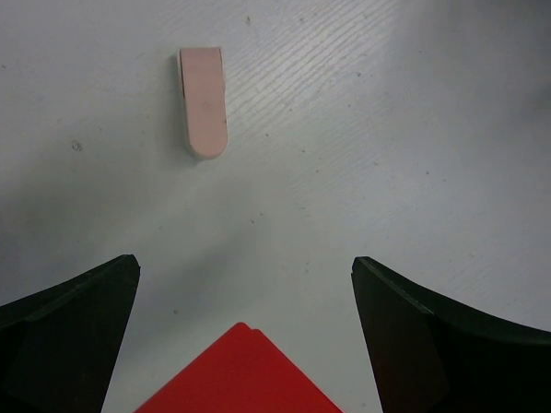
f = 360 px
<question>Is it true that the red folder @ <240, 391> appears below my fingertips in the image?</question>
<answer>Yes.</answer>
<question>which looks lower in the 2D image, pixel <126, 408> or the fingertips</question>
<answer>Pixel <126, 408>.</answer>
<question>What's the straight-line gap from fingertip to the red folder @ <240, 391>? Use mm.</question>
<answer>Approximately 182 millimetres.</answer>
